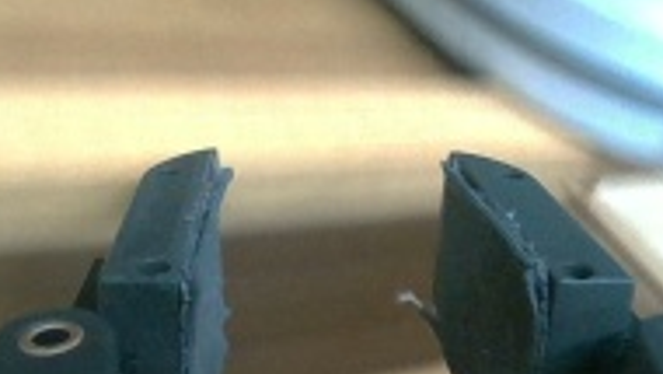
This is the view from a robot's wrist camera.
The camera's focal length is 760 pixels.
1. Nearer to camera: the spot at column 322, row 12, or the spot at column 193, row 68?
spot at column 193, row 68
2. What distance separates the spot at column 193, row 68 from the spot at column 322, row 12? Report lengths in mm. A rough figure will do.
43
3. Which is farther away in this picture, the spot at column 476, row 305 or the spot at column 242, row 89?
spot at column 242, row 89
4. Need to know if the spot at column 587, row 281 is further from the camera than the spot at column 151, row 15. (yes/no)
no
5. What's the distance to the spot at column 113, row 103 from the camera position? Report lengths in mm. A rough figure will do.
121
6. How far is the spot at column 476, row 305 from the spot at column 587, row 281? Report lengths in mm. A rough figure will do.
19
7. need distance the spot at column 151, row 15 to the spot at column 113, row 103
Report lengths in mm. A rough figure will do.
31
